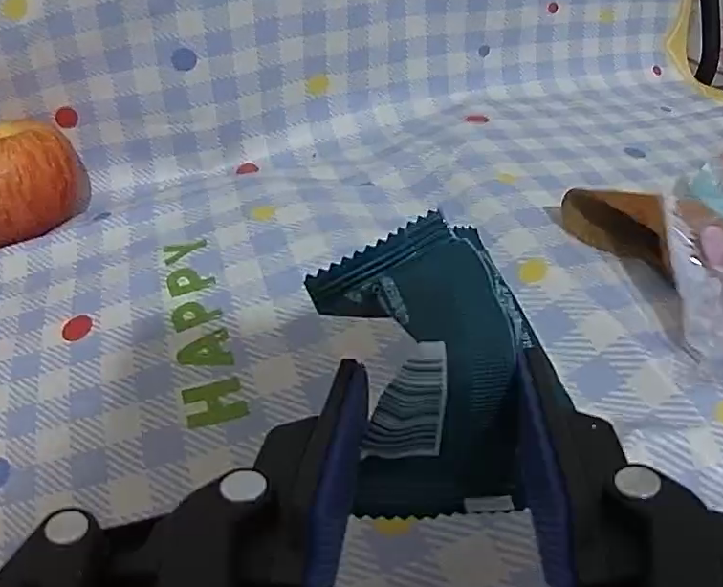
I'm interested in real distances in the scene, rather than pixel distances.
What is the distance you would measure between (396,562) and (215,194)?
0.22m

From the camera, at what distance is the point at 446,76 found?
39.7 cm

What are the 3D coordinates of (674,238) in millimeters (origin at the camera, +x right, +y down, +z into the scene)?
(141, -23, 239)

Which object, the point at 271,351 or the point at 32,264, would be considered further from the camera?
the point at 32,264

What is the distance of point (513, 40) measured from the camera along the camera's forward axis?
396 mm

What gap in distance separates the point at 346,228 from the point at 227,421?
111mm

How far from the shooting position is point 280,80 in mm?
350

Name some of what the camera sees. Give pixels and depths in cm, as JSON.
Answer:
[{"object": "dark teal wrapper", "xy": [440, 344], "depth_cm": 11.5}, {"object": "brown wrapper", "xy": [617, 229], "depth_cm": 24.6}, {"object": "red apple", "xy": [14, 182], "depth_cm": 27.1}]

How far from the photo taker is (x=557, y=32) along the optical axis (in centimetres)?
40.2

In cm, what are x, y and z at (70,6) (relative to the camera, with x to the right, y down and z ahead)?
(-16.8, -15.2, 27.2)

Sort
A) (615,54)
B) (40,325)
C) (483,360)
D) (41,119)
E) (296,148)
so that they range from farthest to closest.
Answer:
(615,54) → (296,148) → (41,119) → (40,325) → (483,360)

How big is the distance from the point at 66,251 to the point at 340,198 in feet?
0.49

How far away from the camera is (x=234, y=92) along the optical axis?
0.34m

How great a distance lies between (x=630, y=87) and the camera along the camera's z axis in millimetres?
424

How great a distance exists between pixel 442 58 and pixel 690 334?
26.8cm

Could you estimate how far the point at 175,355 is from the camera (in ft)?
0.73

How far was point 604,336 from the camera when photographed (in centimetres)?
20.5

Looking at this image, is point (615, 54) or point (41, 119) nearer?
point (41, 119)
